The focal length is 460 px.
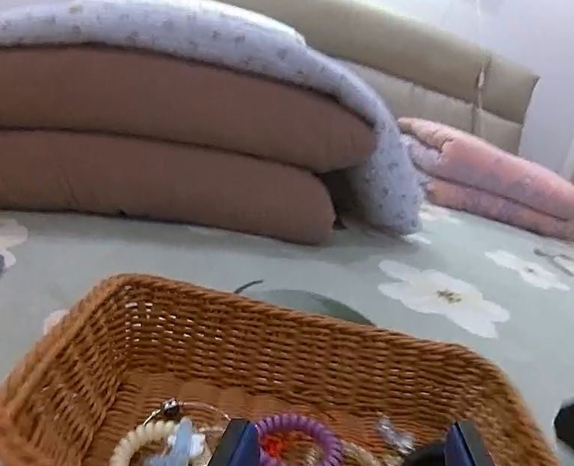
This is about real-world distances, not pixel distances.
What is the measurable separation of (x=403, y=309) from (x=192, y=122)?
353 mm

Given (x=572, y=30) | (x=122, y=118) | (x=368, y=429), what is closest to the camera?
(x=368, y=429)

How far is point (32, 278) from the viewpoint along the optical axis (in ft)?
1.29

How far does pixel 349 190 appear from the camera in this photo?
76.3 centimetres

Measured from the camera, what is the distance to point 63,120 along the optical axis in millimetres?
531

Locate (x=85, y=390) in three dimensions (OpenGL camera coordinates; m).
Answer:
(-0.118, -0.083, -0.235)

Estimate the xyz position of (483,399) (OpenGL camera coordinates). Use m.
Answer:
(0.136, -0.114, -0.285)

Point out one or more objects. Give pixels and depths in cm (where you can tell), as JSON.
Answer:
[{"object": "thin wire hoop", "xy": [186, 408]}, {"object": "purple coil tie", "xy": [301, 451]}, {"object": "bed", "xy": [290, 263], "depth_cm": 57.8}, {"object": "wicker basket", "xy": [186, 322], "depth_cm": 30.8}, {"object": "pale blue charm", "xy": [175, 451]}, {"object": "small clear trinket", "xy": [397, 435]}]

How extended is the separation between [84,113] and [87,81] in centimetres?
4.2

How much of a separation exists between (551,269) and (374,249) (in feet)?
1.73

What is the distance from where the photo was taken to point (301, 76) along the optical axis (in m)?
0.61

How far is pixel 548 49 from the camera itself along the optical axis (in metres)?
1.93

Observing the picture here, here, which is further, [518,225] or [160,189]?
[518,225]

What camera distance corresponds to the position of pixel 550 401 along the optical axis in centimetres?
38.0

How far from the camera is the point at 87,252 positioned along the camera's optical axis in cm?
47.3

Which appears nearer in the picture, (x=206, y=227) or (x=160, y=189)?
(x=160, y=189)

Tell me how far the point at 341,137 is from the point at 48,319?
46.1 centimetres

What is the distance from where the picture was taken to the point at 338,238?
0.72 metres
